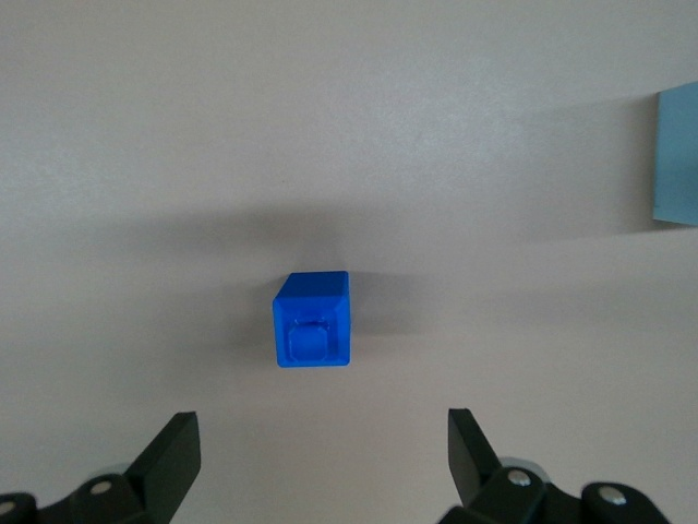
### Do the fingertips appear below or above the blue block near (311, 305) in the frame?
below

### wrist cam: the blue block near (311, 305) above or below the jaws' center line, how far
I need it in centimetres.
up by 1.4 cm

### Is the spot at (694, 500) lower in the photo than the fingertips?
yes

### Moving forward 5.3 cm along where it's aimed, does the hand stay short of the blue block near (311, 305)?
yes

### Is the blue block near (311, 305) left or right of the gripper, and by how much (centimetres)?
left by 1.7 cm

